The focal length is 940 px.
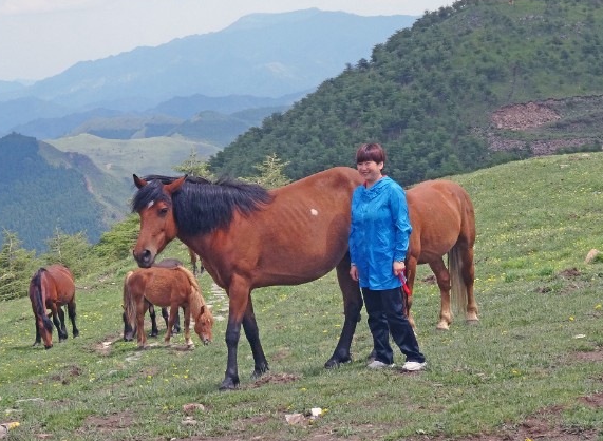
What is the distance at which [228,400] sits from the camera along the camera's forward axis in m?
11.8

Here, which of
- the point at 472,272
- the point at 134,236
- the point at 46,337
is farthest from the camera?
the point at 134,236

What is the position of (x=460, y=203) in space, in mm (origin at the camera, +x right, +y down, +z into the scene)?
(2912, -318, 17061)

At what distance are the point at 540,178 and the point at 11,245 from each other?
3492cm

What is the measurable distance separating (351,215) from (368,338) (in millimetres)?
4445

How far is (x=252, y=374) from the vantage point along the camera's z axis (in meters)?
14.0

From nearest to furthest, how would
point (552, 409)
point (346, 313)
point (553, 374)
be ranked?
point (552, 409), point (553, 374), point (346, 313)

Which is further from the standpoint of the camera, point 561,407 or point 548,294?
point 548,294

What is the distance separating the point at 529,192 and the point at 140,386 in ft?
85.9

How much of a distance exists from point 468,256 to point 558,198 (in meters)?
19.3

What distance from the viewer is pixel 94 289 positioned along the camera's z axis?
39.7m

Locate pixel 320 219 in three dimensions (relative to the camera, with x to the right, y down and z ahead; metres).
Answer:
(0.27, -0.01, 13.18)

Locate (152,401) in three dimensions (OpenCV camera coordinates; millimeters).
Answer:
(-2021, 2459, 12796)

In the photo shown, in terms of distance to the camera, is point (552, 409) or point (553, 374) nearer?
point (552, 409)

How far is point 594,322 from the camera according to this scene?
14919mm

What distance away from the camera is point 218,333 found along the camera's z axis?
22.1m

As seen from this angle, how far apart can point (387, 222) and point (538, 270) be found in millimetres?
12124

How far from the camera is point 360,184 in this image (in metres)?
13.2

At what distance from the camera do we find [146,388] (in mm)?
14202

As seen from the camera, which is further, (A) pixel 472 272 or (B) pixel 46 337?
(B) pixel 46 337

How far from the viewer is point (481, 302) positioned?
19.6 m

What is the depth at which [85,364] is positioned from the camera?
19702 mm

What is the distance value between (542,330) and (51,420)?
25.0 ft
